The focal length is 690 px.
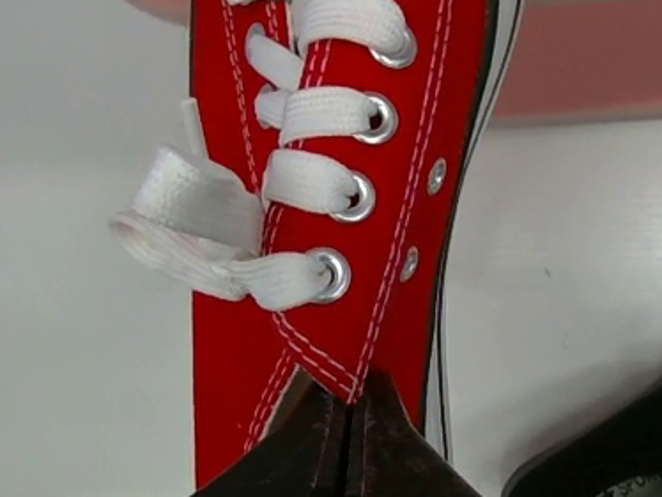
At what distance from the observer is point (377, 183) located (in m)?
0.123

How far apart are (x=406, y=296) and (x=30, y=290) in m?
0.405

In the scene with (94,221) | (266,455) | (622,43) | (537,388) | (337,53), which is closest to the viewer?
(266,455)

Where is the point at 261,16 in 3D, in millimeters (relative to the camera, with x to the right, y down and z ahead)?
(-14, -46, 143)

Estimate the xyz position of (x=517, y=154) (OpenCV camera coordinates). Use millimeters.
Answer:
(109, -54, 401)

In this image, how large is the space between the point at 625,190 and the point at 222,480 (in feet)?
1.171

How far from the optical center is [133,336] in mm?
453

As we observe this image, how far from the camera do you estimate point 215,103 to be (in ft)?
0.491

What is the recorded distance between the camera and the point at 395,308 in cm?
12.5

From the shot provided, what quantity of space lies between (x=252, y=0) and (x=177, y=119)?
32.0 cm

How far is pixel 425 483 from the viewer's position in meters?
0.080

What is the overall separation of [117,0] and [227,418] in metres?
0.389

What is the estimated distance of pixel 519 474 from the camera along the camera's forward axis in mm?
351

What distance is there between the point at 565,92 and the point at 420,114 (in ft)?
0.913

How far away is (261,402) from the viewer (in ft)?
0.460

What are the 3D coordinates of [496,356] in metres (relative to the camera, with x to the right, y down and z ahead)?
(0.098, 0.064, 0.399)

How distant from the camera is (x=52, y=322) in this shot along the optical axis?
1.533ft

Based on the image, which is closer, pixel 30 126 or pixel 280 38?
pixel 280 38

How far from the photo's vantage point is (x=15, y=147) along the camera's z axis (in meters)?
0.479

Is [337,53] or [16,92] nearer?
[337,53]

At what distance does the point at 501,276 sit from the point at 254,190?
0.285 metres

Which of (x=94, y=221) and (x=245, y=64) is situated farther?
(x=94, y=221)

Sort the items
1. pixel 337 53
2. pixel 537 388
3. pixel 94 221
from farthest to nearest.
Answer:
pixel 94 221 → pixel 537 388 → pixel 337 53
